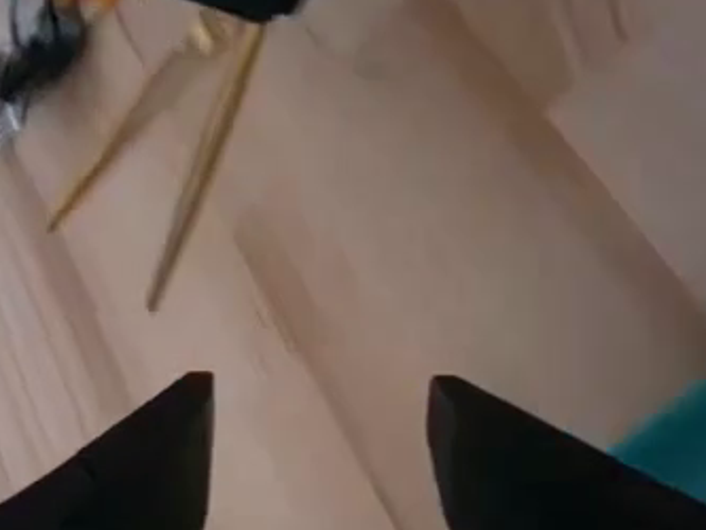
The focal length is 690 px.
distance camera pixel [577, 418]
Report lengths in centimeters. Tell me briefly. Approximately 24.2 centimeters.
the depth at pixel [431, 312], in centimeters? Answer in a sentence. It's about 27.2 centimeters away.
Of pixel [58, 452] and pixel [577, 259], which one is farther from the camera? Answer in a sentence. Pixel [58, 452] sits farther back.
Judge whether pixel [244, 319] lies more than 20 centimeters away from the camera. Reply YES or NO. YES
